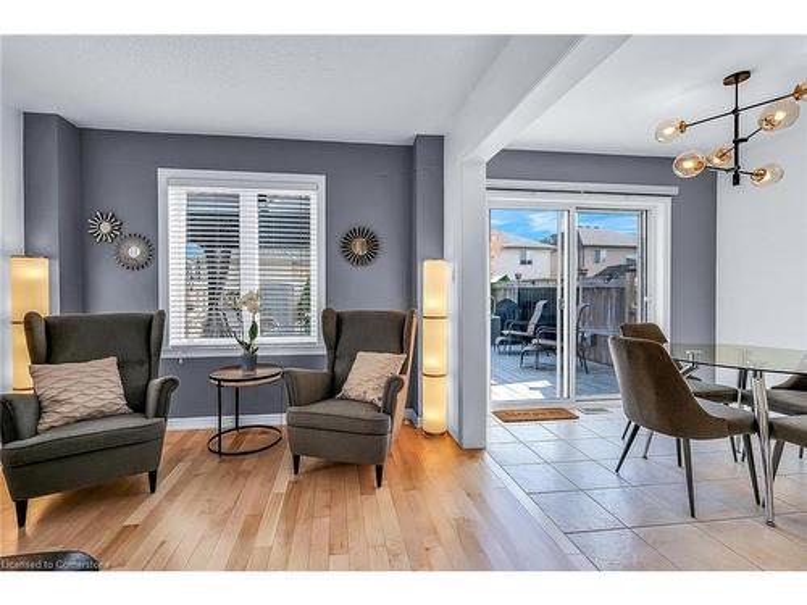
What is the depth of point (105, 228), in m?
3.775
